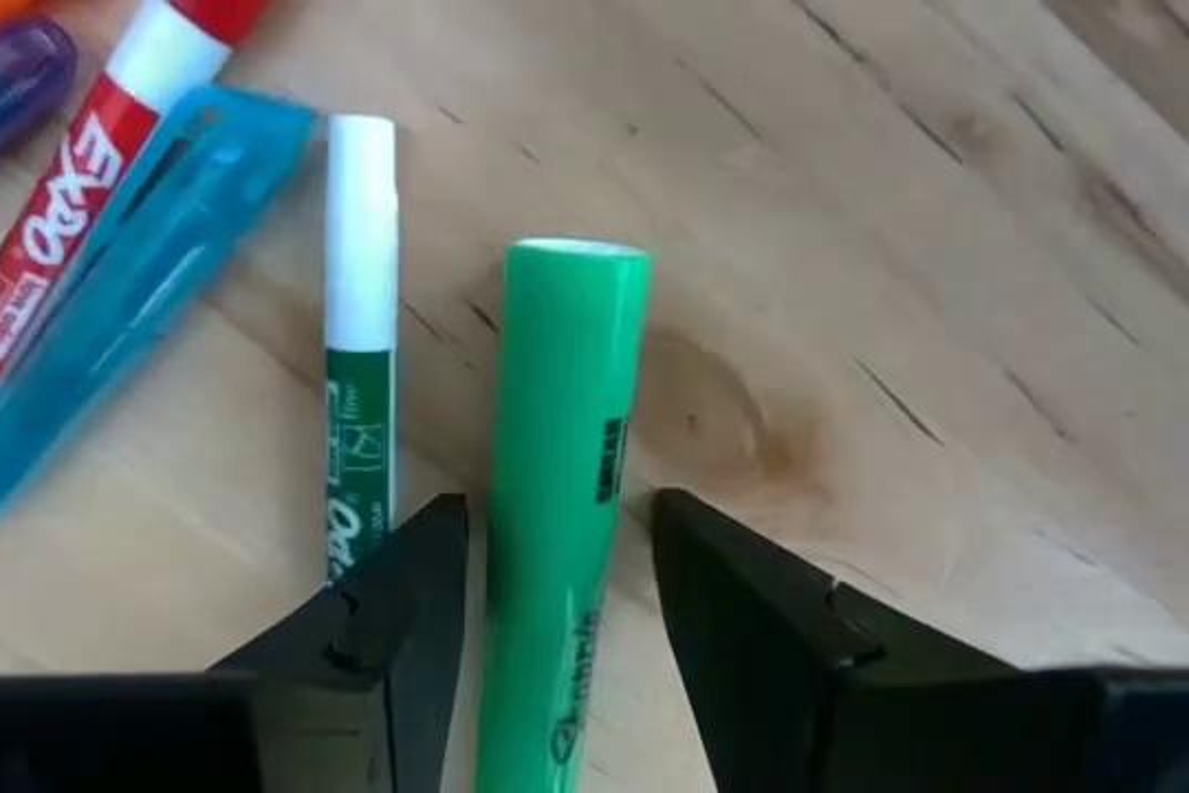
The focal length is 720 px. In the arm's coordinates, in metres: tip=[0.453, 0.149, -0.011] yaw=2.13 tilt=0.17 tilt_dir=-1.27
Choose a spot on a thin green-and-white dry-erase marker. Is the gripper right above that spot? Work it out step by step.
Thin green-and-white dry-erase marker: at (360, 331)
Spot straight below the gripper: (561, 521)
Offset right in the image ≈ -0.027 m
Offset up in the image ≈ 0.031 m
Image right, in the arm's axes = (cos(yaw), sin(yaw)) = (cos(2.13), sin(2.13)) = (-0.531, 0.848)
Image up, in the arm's axes = (-sin(yaw), cos(yaw)) = (-0.848, -0.531)
Move = offset right × image right + offset up × image up = -0.027 × (-0.531, 0.848) + 0.031 × (-0.848, -0.531) = (-0.012, -0.039) m
Goal = tip + move = (0.453, 0.149) + (-0.012, -0.039) = (0.441, 0.110) m
Length of the move = √((-0.012)² + (-0.039)²) = 0.041 m
Lined up (within 0.02 m)? 0.041 ≥ 0.02, so no
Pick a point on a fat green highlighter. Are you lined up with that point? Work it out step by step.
Fat green highlighter: at (558, 485)
Spot straight below the gripper: (561, 521)
Offset right in the image ≈ 0.000 m
Offset up in the image ≈ 0.013 m
Image right, in the arm's axes = (cos(yaw), sin(yaw)) = (cos(2.13), sin(2.13)) = (-0.531, 0.848)
Image up, in the arm's axes = (-sin(yaw), cos(yaw)) = (-0.848, -0.531)
Move = offset right × image right + offset up × image up = 0.000 × (-0.531, 0.848) + 0.013 × (-0.848, -0.531) = (-0.011, -0.007) m
Goal = tip + move = (0.453, 0.149) + (-0.011, -0.007) = (0.442, 0.142) m
Length of the move = √((-0.011)² + (-0.007)²) = 0.013 m
Lined up (within 0.02 m)? 0.013 < 0.02, so yes
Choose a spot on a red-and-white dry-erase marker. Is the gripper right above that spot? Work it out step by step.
Red-and-white dry-erase marker: at (45, 232)
Spot straight below the gripper: (561, 521)
Offset right in the image ≈ -0.066 m
Offset up in the image ≈ 0.044 m
Image right, in the arm's axes = (cos(yaw), sin(yaw)) = (cos(2.13), sin(2.13)) = (-0.531, 0.848)
Image up, in the arm's axes = (-sin(yaw), cos(yaw)) = (-0.848, -0.531)
Move = offset right × image right + offset up × image up = -0.066 × (-0.531, 0.848) + 0.044 × (-0.848, -0.531) = (-0.002, -0.079) m
Goal = tip + move = (0.453, 0.149) + (-0.002, -0.079) = (0.451, 0.070) m
Length of the move = √((-0.002)² + (-0.079)²) = 0.079 m
Lined up (within 0.02 m)? 0.079 ≥ 0.02, so no
